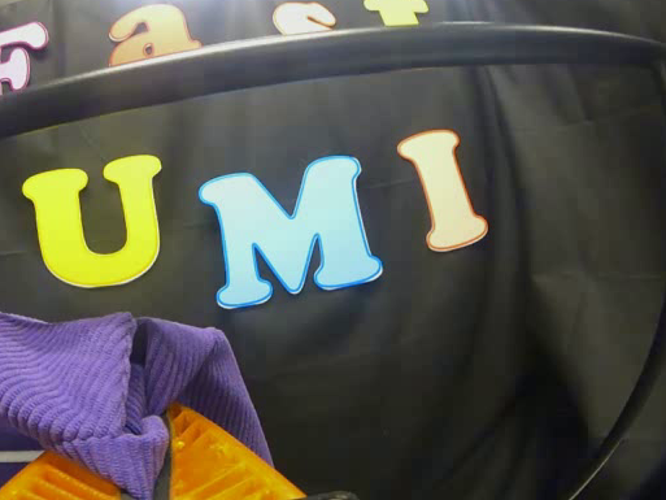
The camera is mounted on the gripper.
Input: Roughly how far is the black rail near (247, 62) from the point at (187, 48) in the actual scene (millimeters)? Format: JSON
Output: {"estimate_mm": 871}
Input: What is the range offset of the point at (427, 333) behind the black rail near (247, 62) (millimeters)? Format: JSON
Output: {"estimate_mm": 835}
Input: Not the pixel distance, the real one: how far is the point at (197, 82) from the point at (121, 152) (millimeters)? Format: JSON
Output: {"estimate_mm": 782}
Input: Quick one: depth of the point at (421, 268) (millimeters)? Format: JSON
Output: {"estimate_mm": 955}
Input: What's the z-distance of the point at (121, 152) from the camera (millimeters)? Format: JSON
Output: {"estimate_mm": 775}
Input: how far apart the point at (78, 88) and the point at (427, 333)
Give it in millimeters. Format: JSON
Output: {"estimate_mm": 952}
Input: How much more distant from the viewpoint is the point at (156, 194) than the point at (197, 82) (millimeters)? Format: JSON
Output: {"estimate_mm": 674}
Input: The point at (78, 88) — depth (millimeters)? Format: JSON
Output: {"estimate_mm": 110}
